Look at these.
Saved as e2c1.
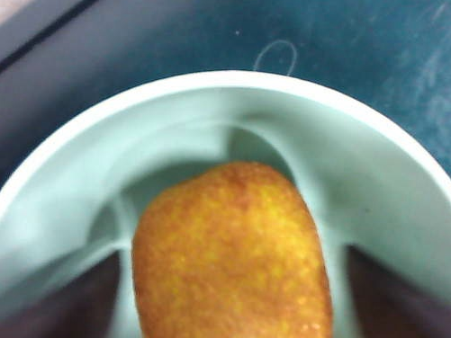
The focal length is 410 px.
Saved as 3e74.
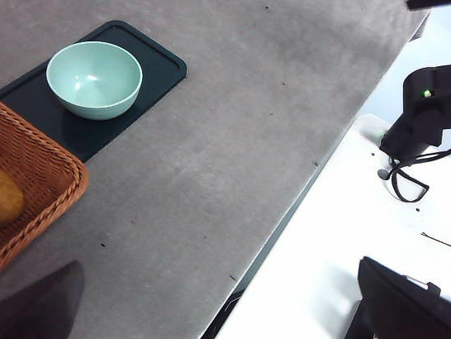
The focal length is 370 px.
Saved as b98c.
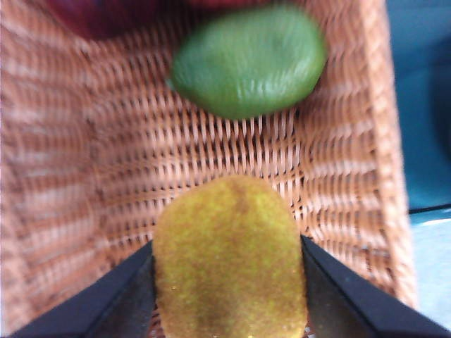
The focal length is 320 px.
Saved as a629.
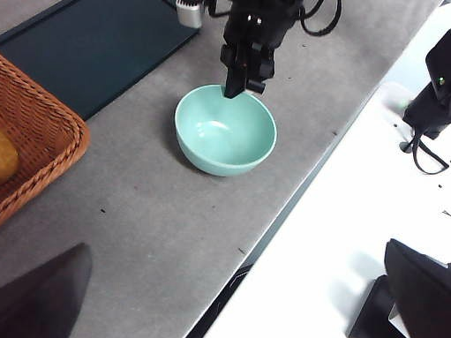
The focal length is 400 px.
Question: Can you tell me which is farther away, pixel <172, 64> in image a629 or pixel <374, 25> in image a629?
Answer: pixel <374, 25> in image a629

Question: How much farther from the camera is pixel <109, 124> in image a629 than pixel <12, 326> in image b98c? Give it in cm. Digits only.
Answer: 33.0

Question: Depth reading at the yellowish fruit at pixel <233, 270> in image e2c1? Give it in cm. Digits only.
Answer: 10.2

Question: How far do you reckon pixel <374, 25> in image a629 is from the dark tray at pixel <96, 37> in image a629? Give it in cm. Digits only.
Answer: 45.6

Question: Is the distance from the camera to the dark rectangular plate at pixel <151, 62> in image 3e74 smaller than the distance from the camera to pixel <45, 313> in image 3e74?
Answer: no

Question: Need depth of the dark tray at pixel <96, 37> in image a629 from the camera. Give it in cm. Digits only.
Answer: 54.9

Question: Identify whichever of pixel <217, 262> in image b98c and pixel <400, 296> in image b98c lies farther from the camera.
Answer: pixel <400, 296> in image b98c

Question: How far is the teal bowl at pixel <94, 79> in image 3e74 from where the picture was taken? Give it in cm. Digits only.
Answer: 55.5

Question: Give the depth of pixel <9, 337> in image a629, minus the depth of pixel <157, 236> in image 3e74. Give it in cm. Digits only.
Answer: -36.9

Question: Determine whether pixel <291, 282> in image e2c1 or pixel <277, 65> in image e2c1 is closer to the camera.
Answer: pixel <291, 282> in image e2c1

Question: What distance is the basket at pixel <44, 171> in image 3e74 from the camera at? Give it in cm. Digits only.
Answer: 44.3

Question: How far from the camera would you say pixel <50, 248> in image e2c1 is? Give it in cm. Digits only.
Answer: 11.3

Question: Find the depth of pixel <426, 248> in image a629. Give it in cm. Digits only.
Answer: 49.8

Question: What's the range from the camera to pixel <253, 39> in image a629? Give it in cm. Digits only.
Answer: 41.4

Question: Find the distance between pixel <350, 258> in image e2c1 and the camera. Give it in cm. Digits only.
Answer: 11.2

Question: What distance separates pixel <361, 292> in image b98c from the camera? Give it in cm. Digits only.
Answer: 8.1

